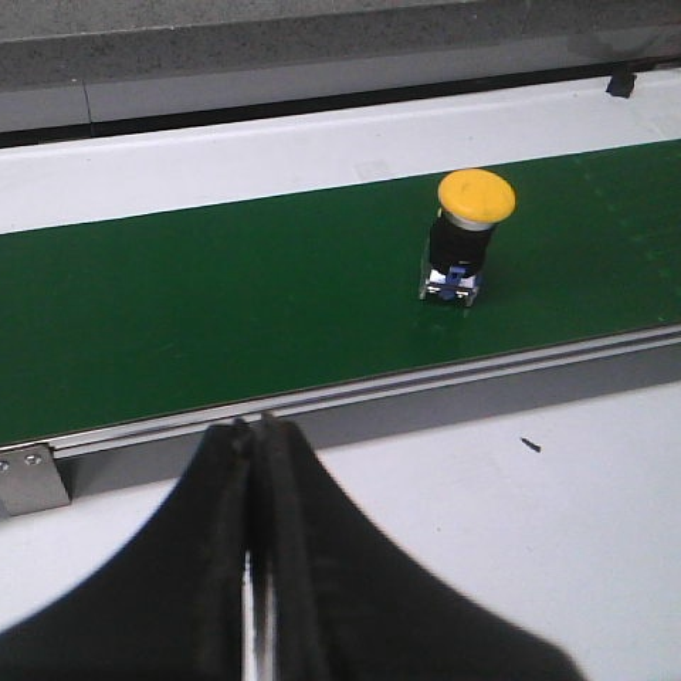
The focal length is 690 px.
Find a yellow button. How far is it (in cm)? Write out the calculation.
Pixel: (474, 195)
Opposite edges: (439, 195), (514, 195)
Size in pixels = 514 - 439 = 75 px
Real size ≈ 3.6 cm
Distance = focal length * real size / size in pixels = 690 * 3.6 / 75 = 33.1 cm
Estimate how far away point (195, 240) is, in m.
0.427
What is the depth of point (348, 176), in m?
0.572
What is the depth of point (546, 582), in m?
0.369
